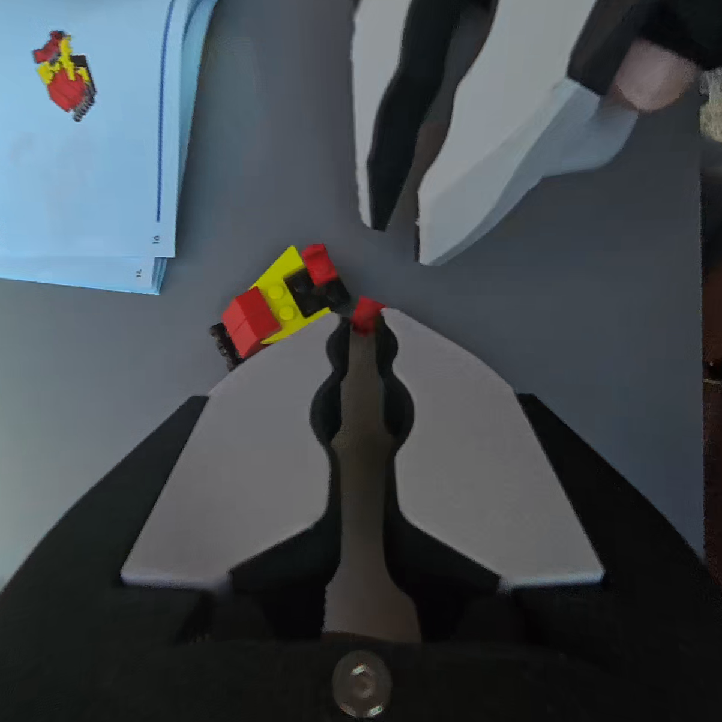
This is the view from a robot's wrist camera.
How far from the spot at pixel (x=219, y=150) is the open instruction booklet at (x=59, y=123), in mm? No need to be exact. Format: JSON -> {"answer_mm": 55}
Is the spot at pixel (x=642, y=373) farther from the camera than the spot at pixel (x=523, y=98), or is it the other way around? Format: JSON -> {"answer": "spot at pixel (x=642, y=373)"}
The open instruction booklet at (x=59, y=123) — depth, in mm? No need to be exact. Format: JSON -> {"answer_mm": 171}
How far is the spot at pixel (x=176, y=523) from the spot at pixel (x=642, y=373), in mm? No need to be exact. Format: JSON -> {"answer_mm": 147}
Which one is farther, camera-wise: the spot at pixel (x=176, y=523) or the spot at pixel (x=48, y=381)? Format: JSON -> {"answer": "spot at pixel (x=48, y=381)"}
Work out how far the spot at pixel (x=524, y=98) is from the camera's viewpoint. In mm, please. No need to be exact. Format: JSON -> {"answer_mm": 97}
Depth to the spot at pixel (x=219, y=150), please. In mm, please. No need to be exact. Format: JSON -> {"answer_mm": 182}
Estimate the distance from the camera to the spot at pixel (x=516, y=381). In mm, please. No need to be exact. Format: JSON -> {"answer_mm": 159}
